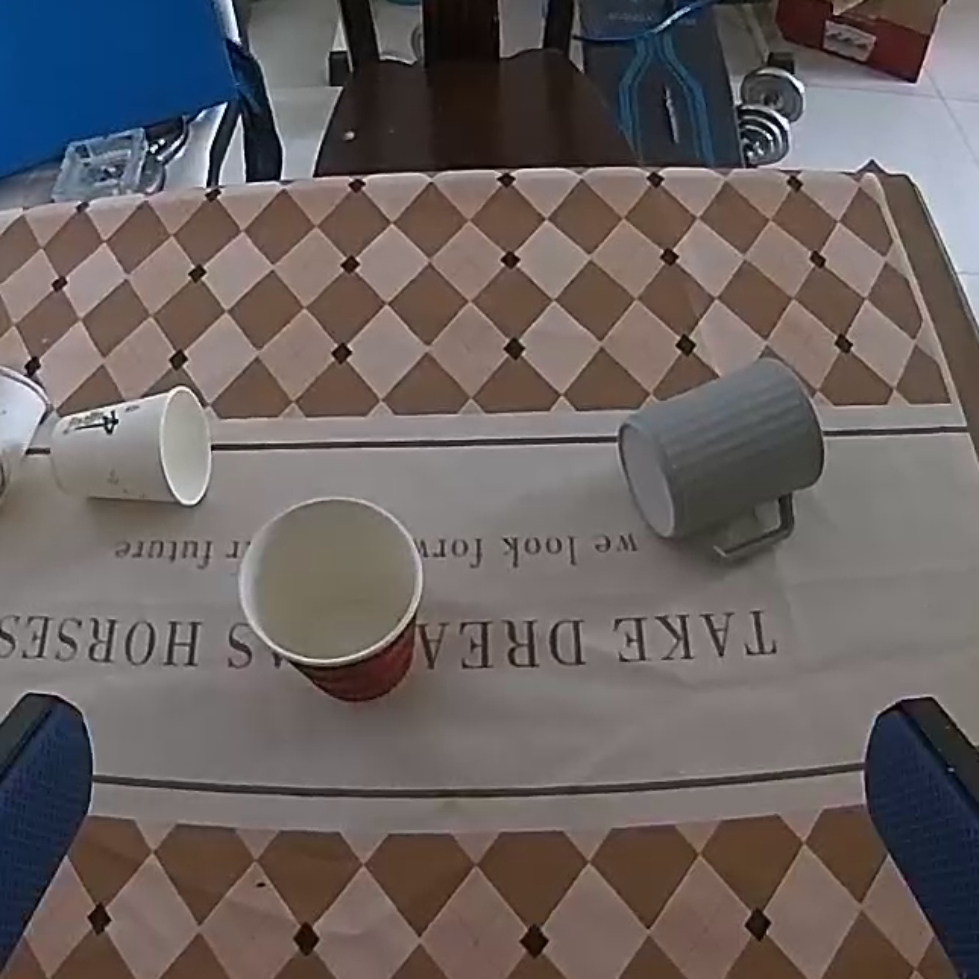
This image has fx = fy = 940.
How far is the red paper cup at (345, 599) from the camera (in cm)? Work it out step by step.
Real size: about 9.1 cm
Opposite edges: (242, 599), (419, 599)
Size in the image = 419 - 242 = 177 px
Depth = focal length * real size / size in the image = 940 * 9.1 / 177 = 48.3 cm
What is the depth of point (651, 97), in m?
1.745
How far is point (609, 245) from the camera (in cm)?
71.2
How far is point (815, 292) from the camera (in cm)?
68.6
